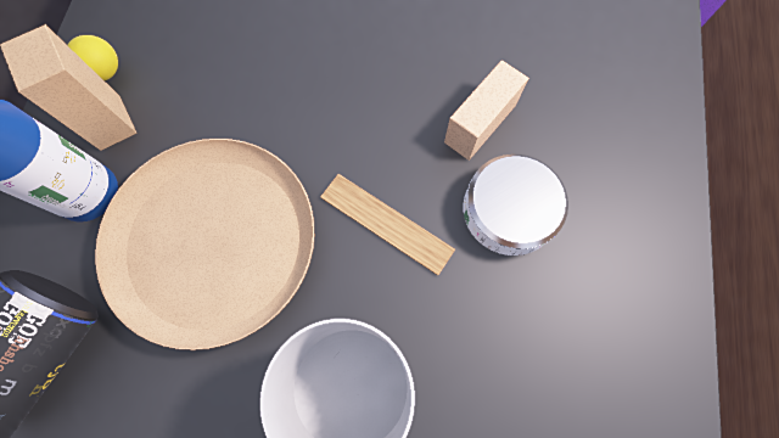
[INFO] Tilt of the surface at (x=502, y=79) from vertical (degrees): 90
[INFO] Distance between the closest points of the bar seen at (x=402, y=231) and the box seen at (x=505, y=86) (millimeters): 81
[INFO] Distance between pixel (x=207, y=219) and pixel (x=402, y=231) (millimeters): 175
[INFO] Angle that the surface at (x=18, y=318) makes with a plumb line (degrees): 67
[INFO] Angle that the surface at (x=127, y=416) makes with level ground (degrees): 0
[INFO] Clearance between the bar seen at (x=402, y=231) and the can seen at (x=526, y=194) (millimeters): 20
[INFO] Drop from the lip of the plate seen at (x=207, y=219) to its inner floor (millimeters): 17
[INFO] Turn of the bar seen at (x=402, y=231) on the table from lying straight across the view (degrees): 34
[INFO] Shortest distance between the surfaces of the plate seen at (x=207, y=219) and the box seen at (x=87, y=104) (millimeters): 49
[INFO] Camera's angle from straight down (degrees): 17
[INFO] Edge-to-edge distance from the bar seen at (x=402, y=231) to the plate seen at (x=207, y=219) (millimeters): 17
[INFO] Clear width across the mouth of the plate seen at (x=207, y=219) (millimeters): 182
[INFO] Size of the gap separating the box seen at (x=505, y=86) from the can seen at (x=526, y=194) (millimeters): 18
